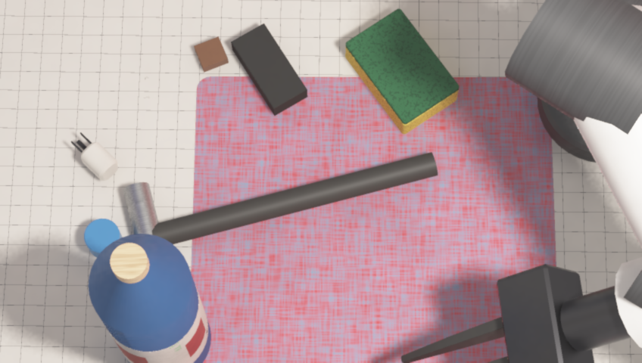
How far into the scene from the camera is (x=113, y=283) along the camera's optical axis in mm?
1363

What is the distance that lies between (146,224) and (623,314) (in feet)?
1.705

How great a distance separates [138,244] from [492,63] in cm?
49.9

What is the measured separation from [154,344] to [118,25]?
1.392 feet

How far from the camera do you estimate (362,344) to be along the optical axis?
1628mm

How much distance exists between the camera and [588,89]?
1.288 meters

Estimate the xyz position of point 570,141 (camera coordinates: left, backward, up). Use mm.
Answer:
(-249, -1654, 40)

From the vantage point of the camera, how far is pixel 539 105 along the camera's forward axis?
168.3cm

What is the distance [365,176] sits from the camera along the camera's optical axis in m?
1.652

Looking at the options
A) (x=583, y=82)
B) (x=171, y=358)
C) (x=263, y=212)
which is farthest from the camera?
(x=263, y=212)

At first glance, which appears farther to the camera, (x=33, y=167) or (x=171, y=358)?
(x=33, y=167)

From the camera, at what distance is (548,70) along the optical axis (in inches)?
51.05

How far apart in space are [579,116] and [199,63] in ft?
1.732

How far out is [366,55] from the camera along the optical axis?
167.6 centimetres

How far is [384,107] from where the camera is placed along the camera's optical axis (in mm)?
1687

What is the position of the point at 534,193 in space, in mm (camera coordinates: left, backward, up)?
(-215, -1672, -12)

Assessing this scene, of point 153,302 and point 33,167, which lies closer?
point 153,302
